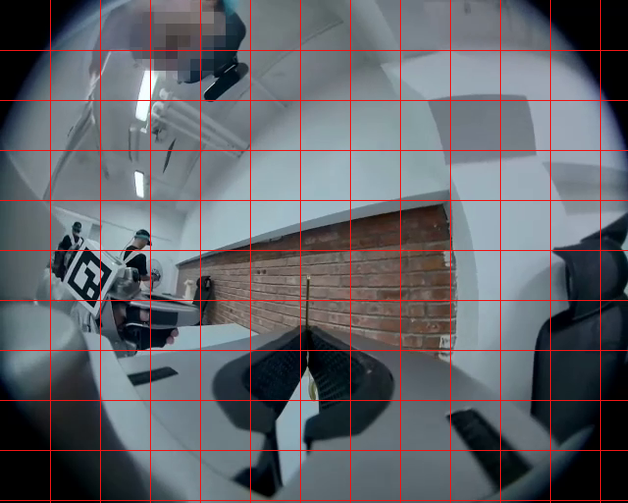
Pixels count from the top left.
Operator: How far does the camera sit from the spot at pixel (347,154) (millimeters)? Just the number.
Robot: 653
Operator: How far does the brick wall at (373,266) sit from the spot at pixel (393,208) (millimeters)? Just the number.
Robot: 259
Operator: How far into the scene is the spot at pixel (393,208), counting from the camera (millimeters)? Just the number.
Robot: 535
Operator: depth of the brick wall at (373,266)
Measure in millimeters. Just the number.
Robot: 609
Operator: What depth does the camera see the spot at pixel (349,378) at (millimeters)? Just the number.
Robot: 63
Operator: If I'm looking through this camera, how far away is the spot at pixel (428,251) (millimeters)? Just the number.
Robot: 492
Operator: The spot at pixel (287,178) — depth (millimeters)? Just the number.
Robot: 889
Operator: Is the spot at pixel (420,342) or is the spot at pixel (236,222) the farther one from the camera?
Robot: spot at pixel (236,222)
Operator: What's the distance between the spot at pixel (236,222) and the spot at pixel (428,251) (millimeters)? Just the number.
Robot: 1318
